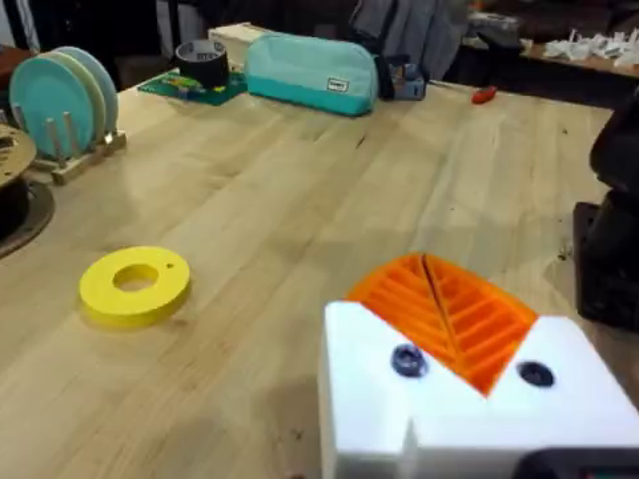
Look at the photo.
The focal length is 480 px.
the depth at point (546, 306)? 42.7cm
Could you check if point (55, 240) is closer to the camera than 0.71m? yep
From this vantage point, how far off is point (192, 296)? 40.9cm
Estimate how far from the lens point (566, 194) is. 59.7cm
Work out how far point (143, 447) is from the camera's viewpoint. 29.5cm
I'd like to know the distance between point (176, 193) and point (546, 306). 39.4cm
